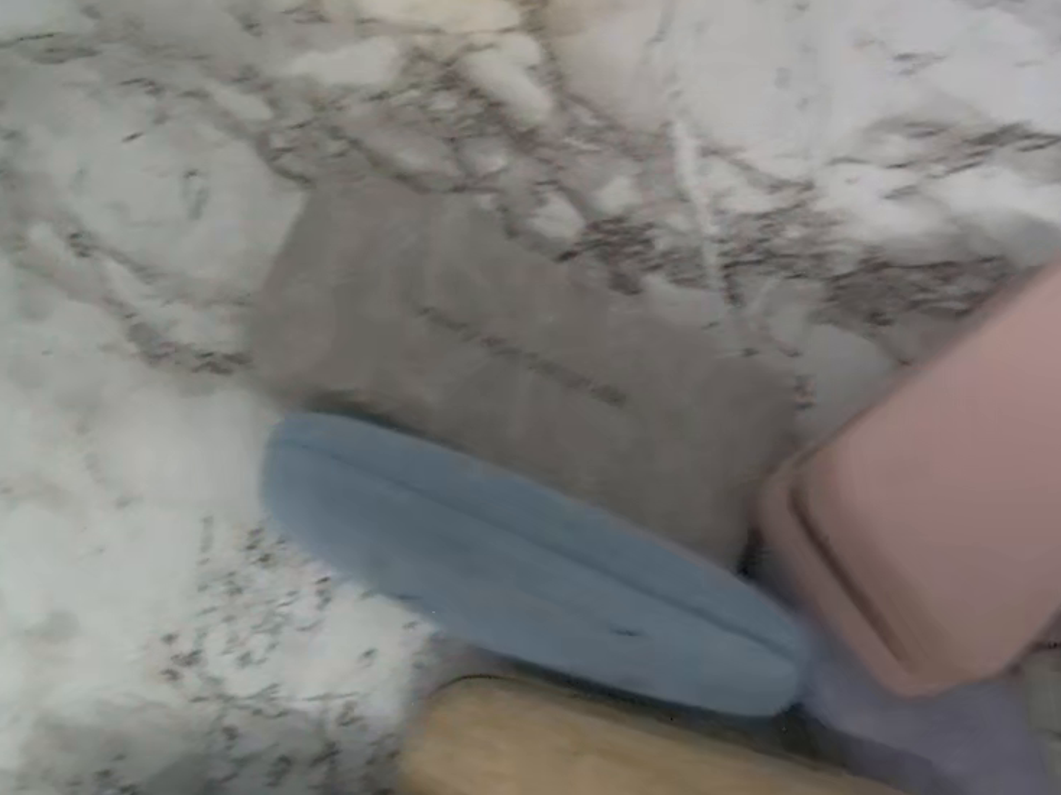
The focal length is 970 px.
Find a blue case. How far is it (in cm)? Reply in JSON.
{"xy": [545, 580], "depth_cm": 24.8}
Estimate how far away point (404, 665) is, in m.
0.298
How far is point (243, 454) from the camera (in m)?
0.306
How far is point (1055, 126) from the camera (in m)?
0.348
